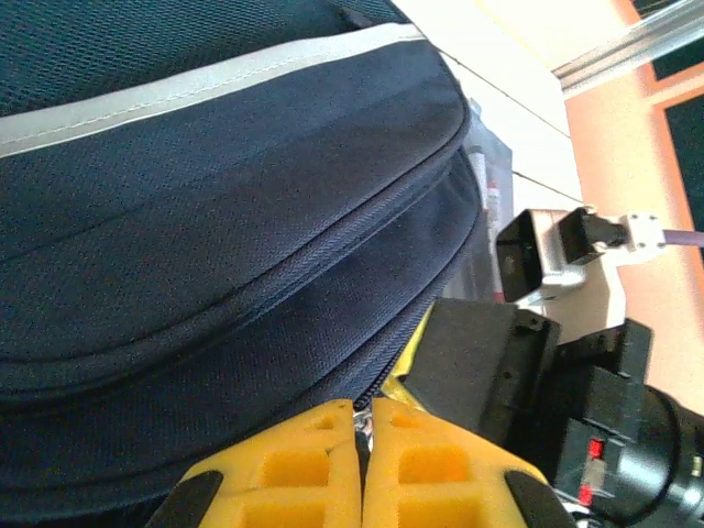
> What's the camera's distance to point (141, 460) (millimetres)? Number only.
98
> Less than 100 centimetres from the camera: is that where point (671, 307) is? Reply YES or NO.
YES
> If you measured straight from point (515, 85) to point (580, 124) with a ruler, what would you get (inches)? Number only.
8.6
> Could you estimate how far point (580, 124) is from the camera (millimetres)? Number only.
678
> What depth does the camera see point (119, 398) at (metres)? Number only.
0.101
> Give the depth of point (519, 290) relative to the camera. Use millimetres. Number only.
214
